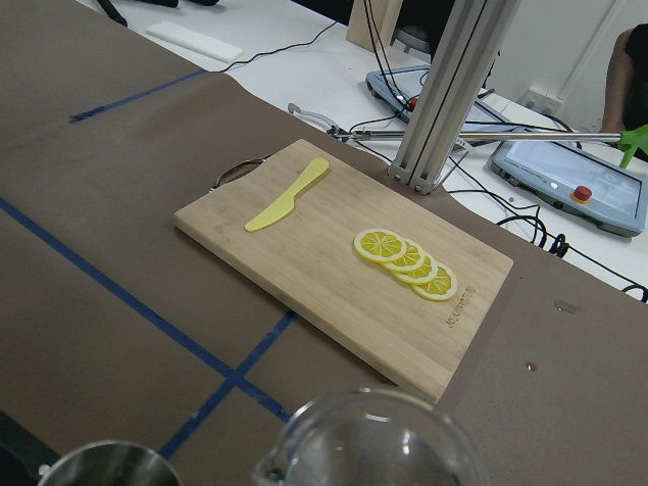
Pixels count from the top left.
Is the spot at (217,190) located more distant from the camera compared to the spot at (335,153)?
1. No
2. Yes
=> 1
Give me the range from the camera to the spot at (536,308).
1. 548 mm
2. 342 mm
=> 1
How far from the camera would you say the spot at (11,215) is?
1. 487 mm
2. 949 mm
=> 1
Let me check the distance from the spot at (297,214) to the spot at (335,153).
1. 291 mm
2. 507 mm
3. 167 mm
4. 883 mm
=> 3
please estimate depth for the spot at (324,63)
1. 2189 mm
2. 1143 mm
3. 597 mm
=> 2
What is the true 3D distance from the spot at (608,30) to the spot at (536,308)?
1. 3963 mm
2. 1039 mm
3. 7740 mm
4. 2029 mm
=> 4
Measure how much further back the spot at (608,30) is relative to the spot at (297,214).
1. 1468 mm
2. 964 mm
3. 416 mm
4. 634 mm
=> 1
